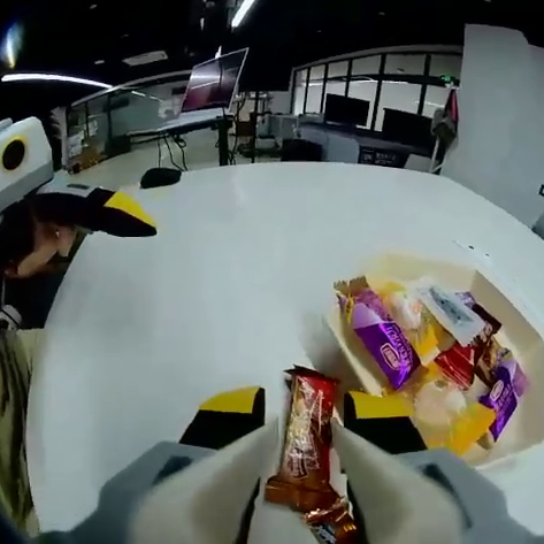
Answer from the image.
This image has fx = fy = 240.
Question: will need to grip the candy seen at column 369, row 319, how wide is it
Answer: ~0.026 m

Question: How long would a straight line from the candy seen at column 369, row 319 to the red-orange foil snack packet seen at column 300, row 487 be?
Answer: ~0.110 m

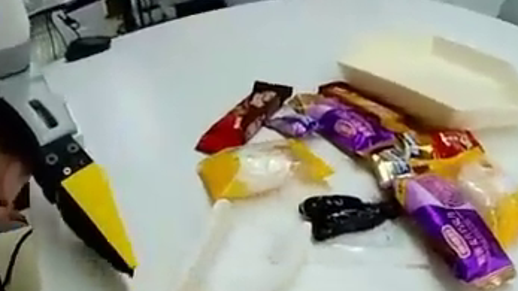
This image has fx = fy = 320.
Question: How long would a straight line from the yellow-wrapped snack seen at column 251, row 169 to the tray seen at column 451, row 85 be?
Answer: ~0.248 m

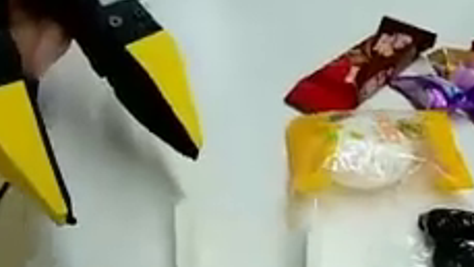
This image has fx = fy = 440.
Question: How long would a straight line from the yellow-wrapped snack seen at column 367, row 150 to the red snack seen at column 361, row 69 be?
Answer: ~0.063 m

